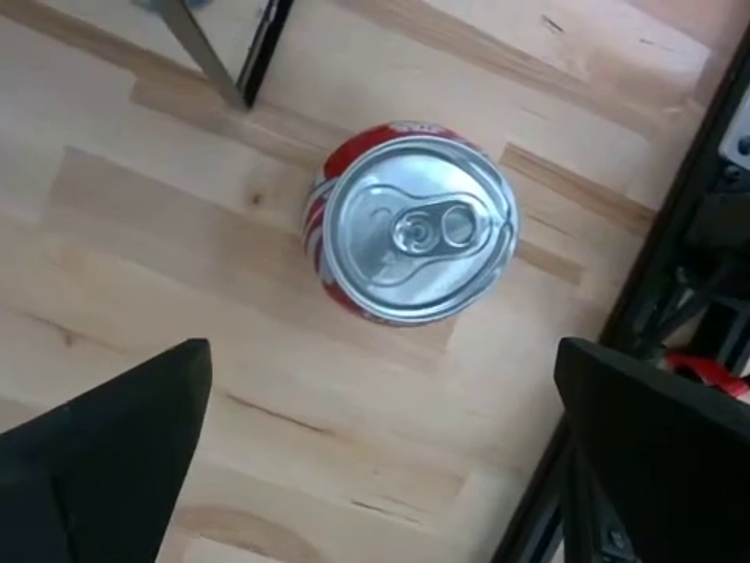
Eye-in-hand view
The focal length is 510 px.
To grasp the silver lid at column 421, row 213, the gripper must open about 55mm.
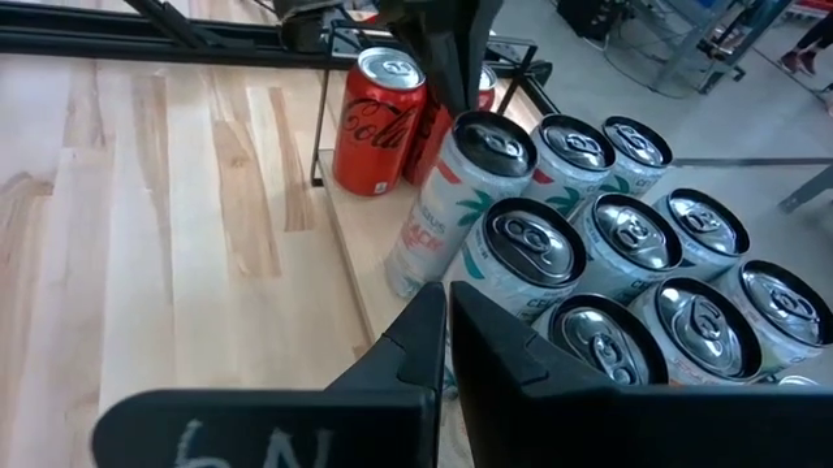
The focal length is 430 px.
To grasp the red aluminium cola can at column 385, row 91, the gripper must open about 61mm.
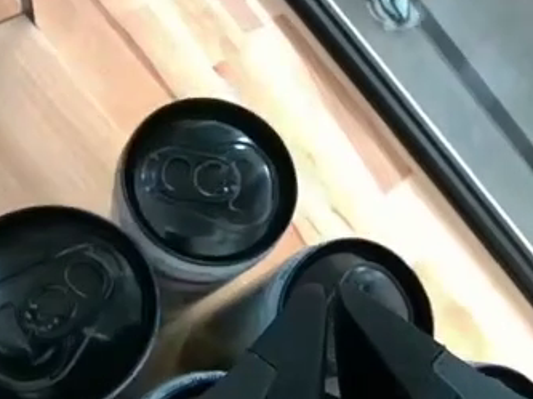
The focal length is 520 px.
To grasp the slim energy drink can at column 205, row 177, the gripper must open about 57mm.
